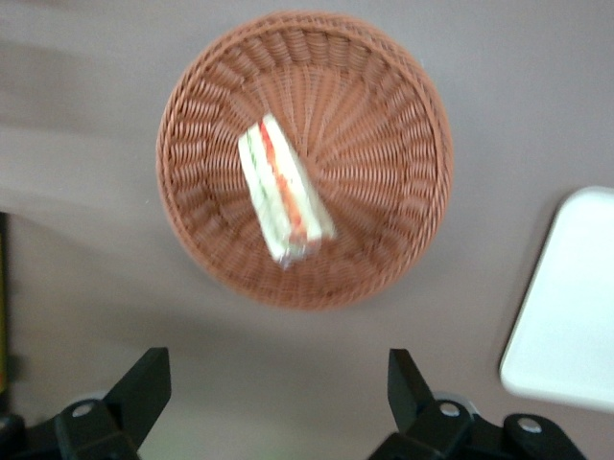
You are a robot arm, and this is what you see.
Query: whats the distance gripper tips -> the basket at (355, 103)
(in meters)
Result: 0.298
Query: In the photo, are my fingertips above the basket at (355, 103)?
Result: no
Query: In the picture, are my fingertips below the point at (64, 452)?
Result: no
